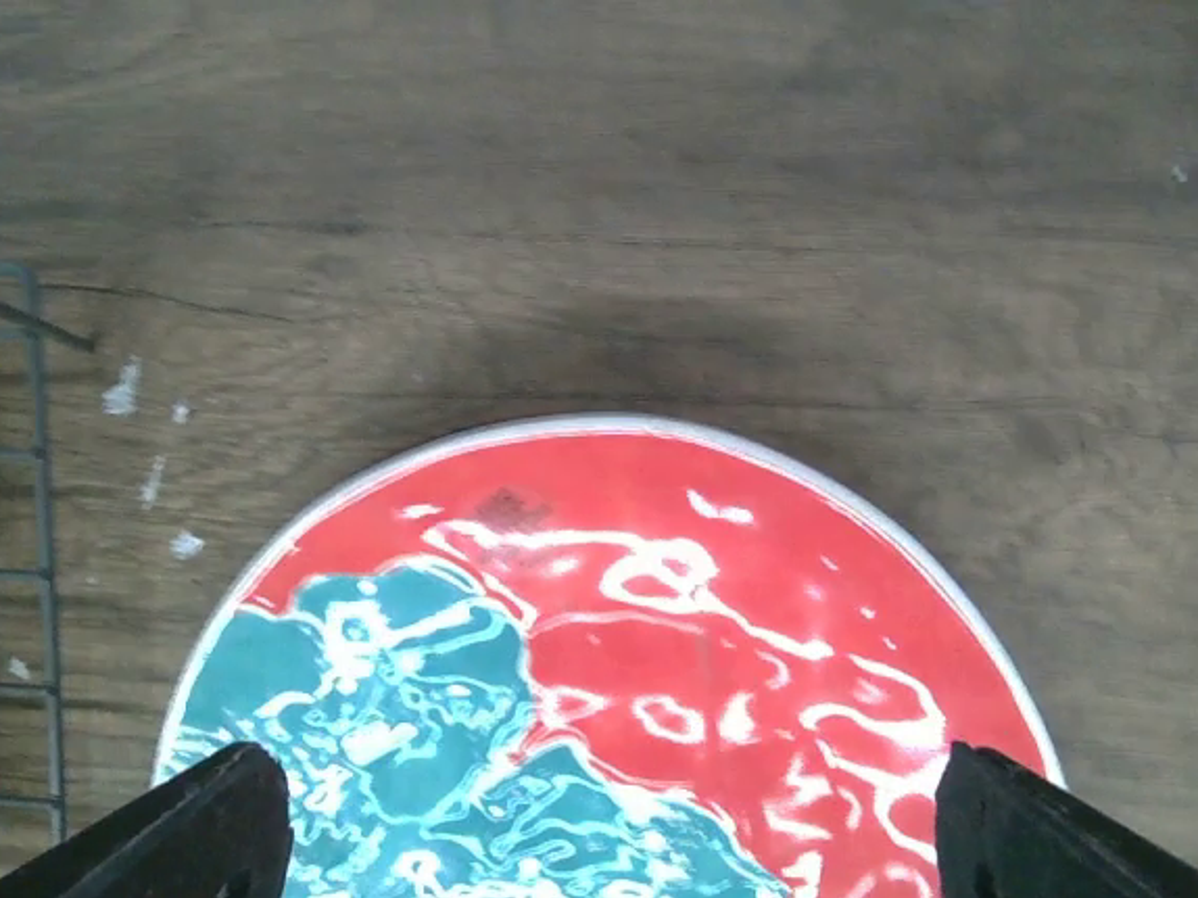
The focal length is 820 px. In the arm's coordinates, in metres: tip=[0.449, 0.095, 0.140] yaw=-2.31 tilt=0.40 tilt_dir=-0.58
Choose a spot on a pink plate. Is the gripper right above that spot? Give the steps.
Pink plate: at (618, 677)
Where the gripper would land: (640, 628)
Gap right in the picture ≈ -0.006 m
Gap up in the picture ≈ -0.012 m
Picture right, in the arm's axes = (cos(yaw), sin(yaw)) = (cos(-2.31), sin(-2.31)) = (-0.674, -0.739)
Picture up, in the arm's axes = (-sin(yaw), cos(yaw)) = (0.739, -0.674)
Move = gap right × picture right + gap up × picture up = -0.006 × (-0.674, -0.739) + (-0.012) × (0.739, -0.674) = (-0.005, 0.013) m
Goal = tip + move = (0.449, 0.095) + (-0.005, 0.013) = (0.444, 0.108) m
Distance to move = √((-0.005)² + 0.013²) = 0.014 m
Lined up (within 0.02 m)? 0.014 < 0.02, so yes
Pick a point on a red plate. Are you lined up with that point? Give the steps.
Red plate: at (754, 656)
Where the gripper would land: (640, 628)
Gap right in the picture ≈ 0.026 m
Gap up in the picture ≈ -0.006 m
Picture right, in the arm's axes = (cos(yaw), sin(yaw)) = (cos(-2.31), sin(-2.31)) = (-0.674, -0.739)
Picture up, in the arm's axes = (-sin(yaw), cos(yaw)) = (0.739, -0.674)
Move = gap right × picture right + gap up × picture up = 0.026 × (-0.674, -0.739) + (-0.006) × (0.739, -0.674) = (-0.022, -0.015) m
Goal = tip + move = (0.449, 0.095) + (-0.022, -0.015) = (0.427, 0.080) m
Distance to move = √((-0.022)² + (-0.015)²) = 0.027 m
Lined up (within 0.02 m)? 0.027 ≥ 0.02, so no
